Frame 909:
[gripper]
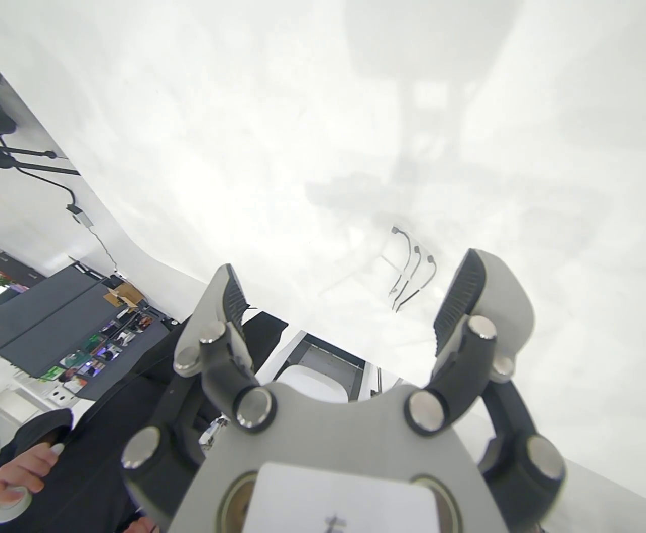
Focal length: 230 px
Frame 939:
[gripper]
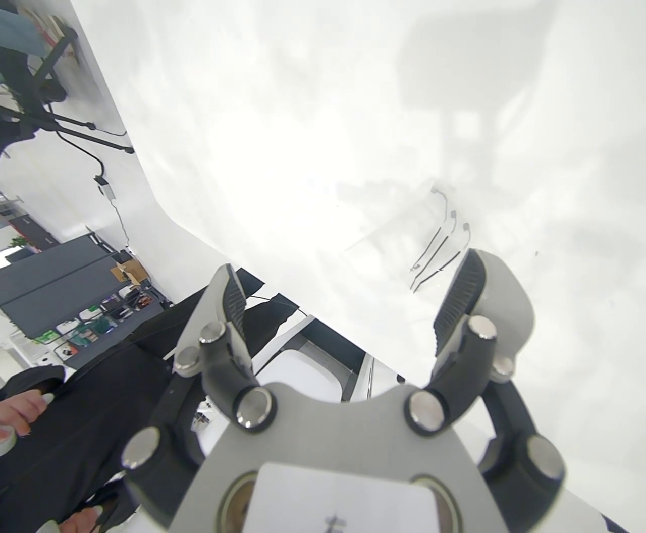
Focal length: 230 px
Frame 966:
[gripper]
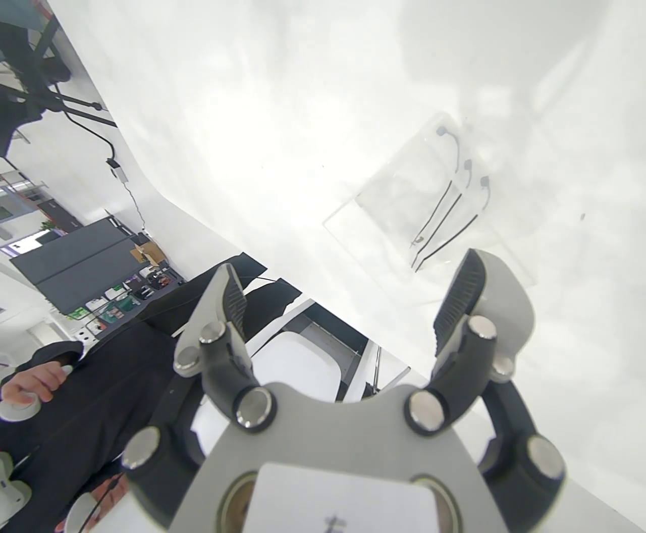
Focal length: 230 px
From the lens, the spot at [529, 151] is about 4.4 inches away.
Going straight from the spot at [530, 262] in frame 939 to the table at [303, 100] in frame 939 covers 8.5 inches.
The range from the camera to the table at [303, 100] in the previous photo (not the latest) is 7.2 inches.
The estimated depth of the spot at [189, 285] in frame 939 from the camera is 123.0 inches.
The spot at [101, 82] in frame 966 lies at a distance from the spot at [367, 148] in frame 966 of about 15.2 inches.
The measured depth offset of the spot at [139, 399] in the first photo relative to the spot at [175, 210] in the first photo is 14.9 inches.
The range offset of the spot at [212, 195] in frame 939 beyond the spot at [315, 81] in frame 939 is 6.2 inches.
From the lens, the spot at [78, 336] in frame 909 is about 142.3 inches away.
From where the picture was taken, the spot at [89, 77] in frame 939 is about 57.8 inches away.
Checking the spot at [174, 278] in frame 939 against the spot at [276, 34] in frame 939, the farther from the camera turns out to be the spot at [174, 278] in frame 939.
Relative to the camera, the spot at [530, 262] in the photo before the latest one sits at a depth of 6.5 inches.
